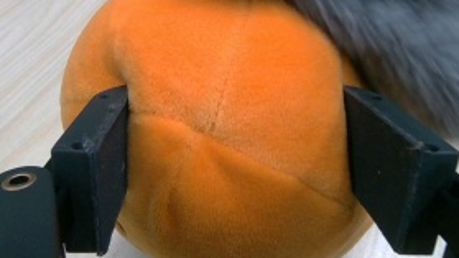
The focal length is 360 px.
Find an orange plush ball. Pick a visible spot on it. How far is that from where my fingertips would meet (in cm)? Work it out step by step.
Where the fingertips would meet: at (234, 111), depth ≈ 11.4 cm
Orange plush ball: at (244, 214), depth ≈ 7.9 cm
Ahead = object depth - fingertip depth = 7.9 - 11.4 = -3.5 cm
Right of the fingertips ≈ -0.1 cm
Down from the fingertips ≈ 2.1 cm
Straight-line distance = sqrt(ahead^2 + right^2 + down^2) = sqrt((-3.5)^2 + (-0.1)^2 + 2.1^2) = 4.1 cm
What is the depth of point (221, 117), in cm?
7.8
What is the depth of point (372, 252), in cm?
16.8
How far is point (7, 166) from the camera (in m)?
0.220
